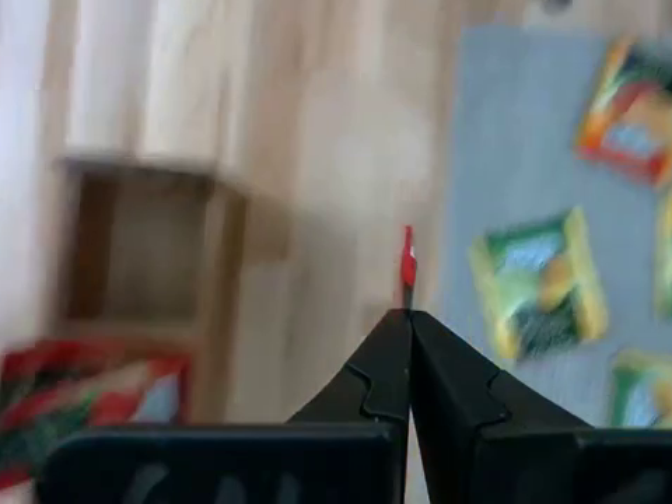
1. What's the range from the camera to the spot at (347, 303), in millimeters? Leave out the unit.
265
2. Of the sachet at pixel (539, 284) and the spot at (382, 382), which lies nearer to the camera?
spot at (382, 382)
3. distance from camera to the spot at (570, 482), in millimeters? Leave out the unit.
36
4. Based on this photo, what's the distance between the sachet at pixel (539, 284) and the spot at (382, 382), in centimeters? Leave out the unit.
22.4
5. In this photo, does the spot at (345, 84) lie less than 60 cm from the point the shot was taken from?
yes
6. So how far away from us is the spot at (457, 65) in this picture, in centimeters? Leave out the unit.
26.8
